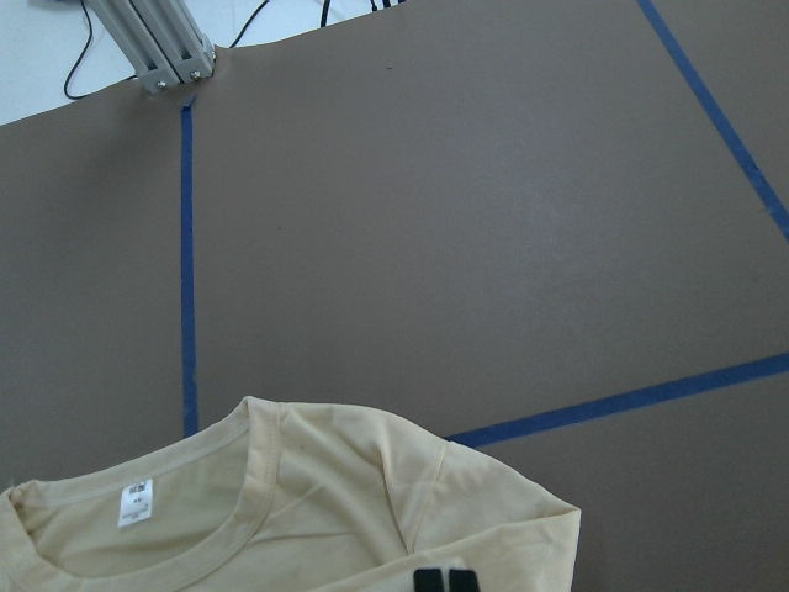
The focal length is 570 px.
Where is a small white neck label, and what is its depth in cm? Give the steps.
Location: (138, 493)
Edge pixels: (135, 482), (135, 522)
Apparent size = 522 - 482 = 40 px
Real size ≈ 2.3 cm
Distance = focal length × real size / apparent size = 570 × 2.3 / 40 = 32.8 cm
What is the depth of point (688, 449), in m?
0.306
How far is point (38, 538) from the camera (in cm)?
34.7
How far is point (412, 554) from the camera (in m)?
0.306
